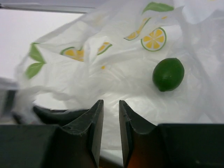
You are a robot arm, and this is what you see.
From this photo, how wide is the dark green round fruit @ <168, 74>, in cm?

7.4cm

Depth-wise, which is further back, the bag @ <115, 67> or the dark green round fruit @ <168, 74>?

the bag

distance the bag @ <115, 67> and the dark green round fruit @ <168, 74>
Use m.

0.136m

